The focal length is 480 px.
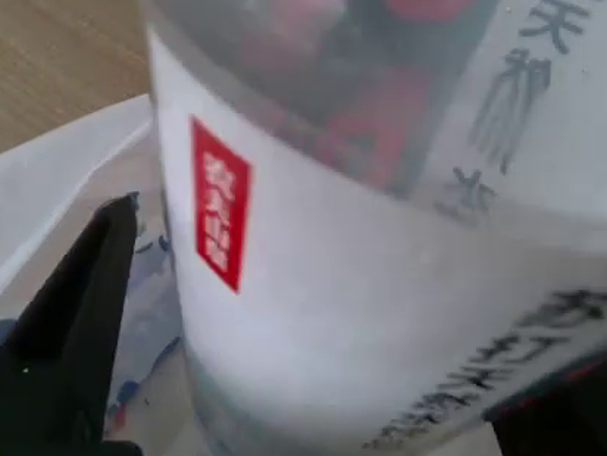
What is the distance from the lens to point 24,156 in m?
0.116

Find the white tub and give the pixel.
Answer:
(432,149)

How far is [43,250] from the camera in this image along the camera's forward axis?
0.107 metres

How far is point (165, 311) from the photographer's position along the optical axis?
0.158 metres

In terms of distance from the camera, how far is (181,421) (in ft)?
0.480

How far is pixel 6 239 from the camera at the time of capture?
10.2 centimetres

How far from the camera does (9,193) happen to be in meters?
0.108
